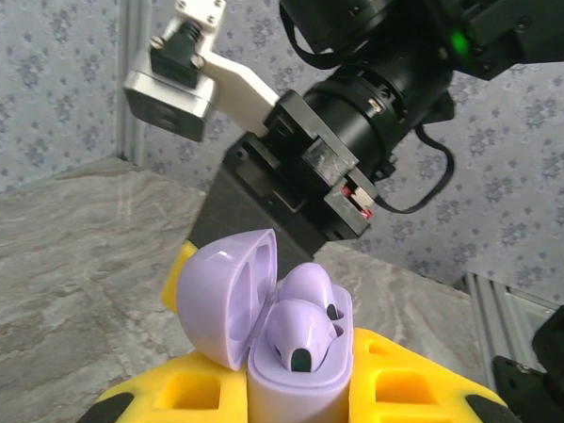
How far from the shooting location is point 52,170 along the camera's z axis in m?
0.654

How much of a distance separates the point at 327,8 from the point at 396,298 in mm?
464

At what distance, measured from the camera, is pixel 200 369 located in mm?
69

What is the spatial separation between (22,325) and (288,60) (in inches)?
20.85

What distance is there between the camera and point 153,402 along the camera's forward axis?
6.0 centimetres

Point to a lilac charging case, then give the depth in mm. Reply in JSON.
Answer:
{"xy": [292, 396], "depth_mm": 62}

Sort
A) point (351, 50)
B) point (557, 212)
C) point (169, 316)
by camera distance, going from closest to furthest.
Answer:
point (351, 50)
point (169, 316)
point (557, 212)

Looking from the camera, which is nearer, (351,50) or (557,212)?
(351,50)

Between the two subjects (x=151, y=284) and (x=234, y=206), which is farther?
(x=151, y=284)

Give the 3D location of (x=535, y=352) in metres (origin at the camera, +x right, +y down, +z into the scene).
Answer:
(0.231, 0.128, 0.329)

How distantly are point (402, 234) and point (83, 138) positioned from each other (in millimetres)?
623

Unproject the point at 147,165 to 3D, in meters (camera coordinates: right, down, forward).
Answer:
(-0.296, -0.101, 0.814)

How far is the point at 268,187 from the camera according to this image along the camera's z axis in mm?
157

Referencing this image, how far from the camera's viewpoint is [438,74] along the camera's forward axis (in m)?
0.176

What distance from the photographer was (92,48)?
2.133 feet

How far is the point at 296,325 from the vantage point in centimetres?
6.7

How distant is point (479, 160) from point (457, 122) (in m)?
0.071

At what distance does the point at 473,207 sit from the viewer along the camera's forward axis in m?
0.617
